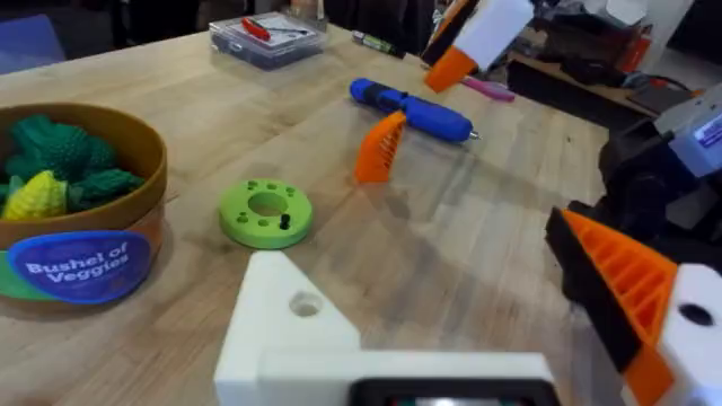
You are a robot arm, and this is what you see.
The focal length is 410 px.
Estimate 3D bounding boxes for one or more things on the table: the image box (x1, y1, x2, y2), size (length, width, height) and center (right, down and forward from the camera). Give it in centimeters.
green round disc: [219, 179, 312, 249], [8.3, 8.2, 2.6], [-9.2, 1.0, 39.7] cm

